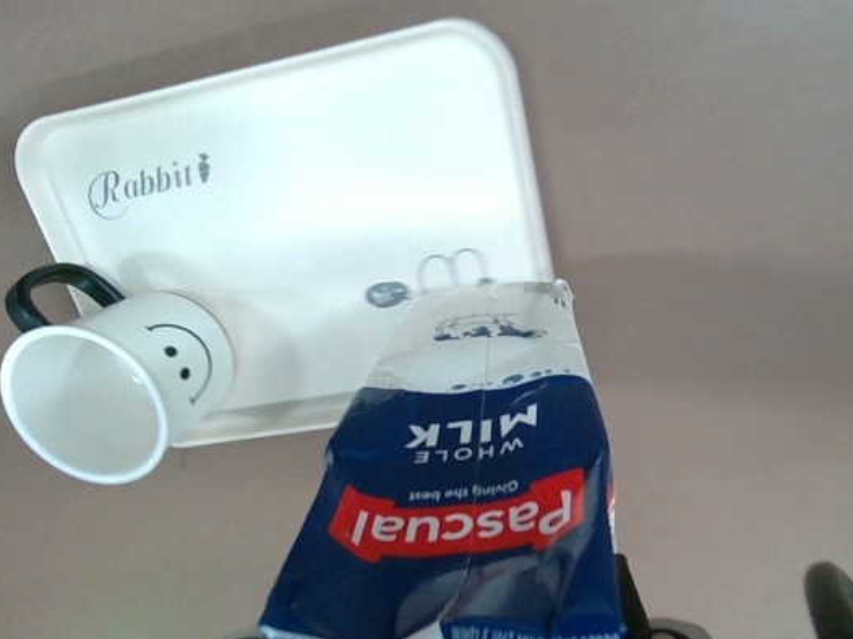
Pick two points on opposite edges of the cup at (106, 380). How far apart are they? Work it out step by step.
Real span ~ 10.8 cm
Edge pixels: (78, 478), (131, 297)
Apparent span = sqrt((131 - 78)**2 + (478 - 297)**2) = 189 px
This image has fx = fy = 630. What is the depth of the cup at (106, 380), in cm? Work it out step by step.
Distance from the camera = focal length * real span / apparent span = 630 * 10.8 / 189 = 36.0 cm
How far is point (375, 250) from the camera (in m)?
0.38
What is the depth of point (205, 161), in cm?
36.8
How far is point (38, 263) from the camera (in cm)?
40.7
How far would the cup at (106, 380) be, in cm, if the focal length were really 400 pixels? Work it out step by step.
Distance from the camera = focal length * real span / apparent span = 400 * 10.8 / 189 = 22.9 cm
